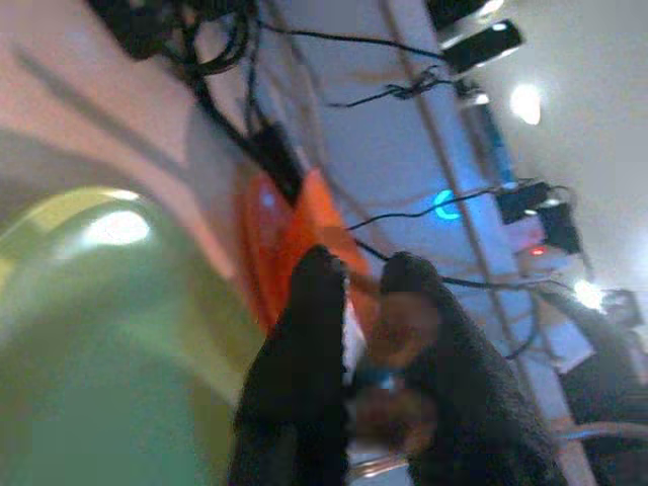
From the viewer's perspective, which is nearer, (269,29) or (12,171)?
(12,171)

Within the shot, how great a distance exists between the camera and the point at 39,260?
0.119 m

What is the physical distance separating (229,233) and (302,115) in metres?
0.254

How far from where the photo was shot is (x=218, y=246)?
25.0 cm

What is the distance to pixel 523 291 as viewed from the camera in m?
0.520

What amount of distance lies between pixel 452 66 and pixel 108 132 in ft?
1.273

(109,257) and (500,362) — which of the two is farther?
(109,257)

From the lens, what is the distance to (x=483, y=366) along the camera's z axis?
0.206 feet

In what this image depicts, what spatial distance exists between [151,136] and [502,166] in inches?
15.30

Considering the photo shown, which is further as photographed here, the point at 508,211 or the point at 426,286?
the point at 508,211

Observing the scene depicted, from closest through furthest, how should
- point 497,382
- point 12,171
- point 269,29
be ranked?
point 497,382
point 12,171
point 269,29

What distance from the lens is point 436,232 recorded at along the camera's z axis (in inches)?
19.92

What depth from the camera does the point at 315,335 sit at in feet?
0.220

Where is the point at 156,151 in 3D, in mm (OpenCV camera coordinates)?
(-94, -51, 224)

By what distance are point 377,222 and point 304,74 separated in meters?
0.194

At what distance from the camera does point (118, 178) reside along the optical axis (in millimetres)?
184

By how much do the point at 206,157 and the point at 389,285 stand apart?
0.235 m

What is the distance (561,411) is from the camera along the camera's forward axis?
555 mm

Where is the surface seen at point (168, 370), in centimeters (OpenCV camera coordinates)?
(-6.4, 5.0, 16.3)

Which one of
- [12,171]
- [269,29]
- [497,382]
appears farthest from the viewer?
[269,29]

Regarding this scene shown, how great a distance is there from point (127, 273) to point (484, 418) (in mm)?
140

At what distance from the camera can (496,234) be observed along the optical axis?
498mm

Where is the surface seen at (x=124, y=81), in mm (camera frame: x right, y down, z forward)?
(-110, -88, 220)
